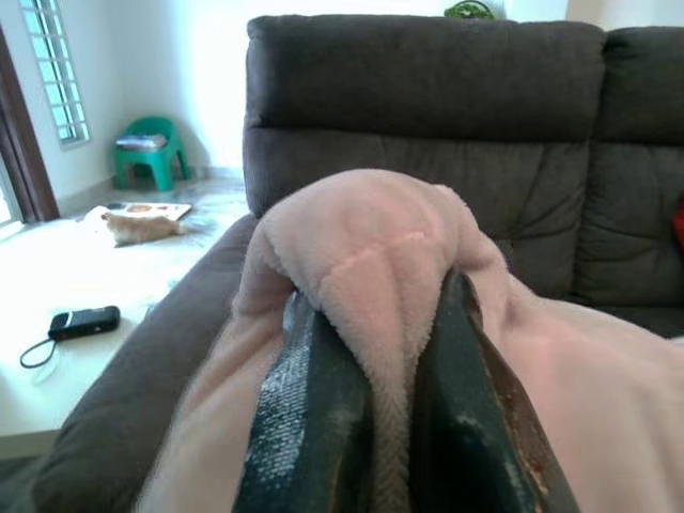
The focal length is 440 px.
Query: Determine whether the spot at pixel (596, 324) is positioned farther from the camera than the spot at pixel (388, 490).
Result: Yes
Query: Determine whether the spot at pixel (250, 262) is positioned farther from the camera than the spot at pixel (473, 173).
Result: No
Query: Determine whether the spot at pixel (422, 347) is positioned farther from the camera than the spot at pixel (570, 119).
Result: No
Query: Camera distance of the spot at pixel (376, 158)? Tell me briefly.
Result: Close to 857 mm.
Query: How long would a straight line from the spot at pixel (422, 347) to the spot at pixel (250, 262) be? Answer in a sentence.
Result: I get 54 mm.
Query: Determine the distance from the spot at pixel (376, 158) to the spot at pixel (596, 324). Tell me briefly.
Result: approx 756 mm
